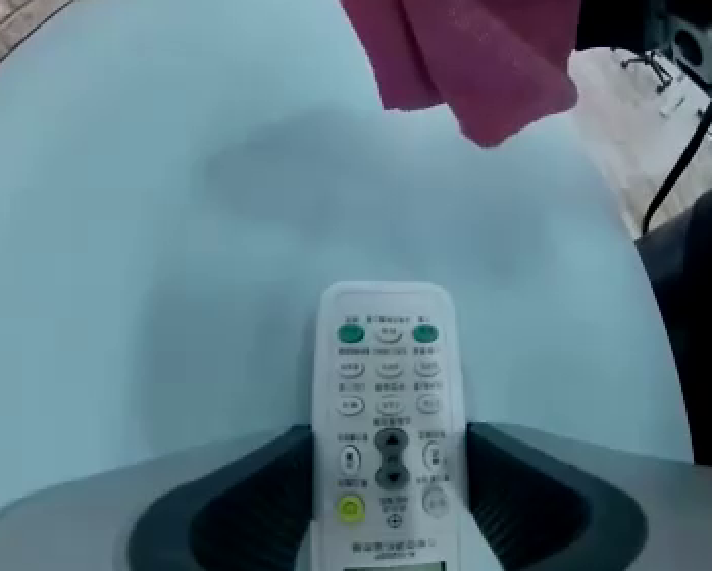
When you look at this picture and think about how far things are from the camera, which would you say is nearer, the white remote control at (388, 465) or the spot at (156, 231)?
The white remote control at (388, 465).
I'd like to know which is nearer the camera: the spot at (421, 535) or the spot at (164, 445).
The spot at (421, 535).
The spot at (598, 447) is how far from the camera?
Roughly 9.4 cm.
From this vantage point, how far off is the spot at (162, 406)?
Roughly 10.6 cm.
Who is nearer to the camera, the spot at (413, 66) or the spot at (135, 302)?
The spot at (413, 66).
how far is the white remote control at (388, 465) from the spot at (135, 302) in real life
Roughly 12.3 cm.
